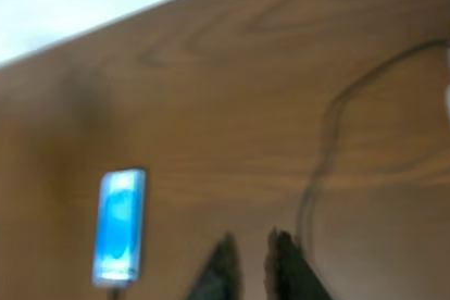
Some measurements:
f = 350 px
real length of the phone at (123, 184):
16.9 cm.
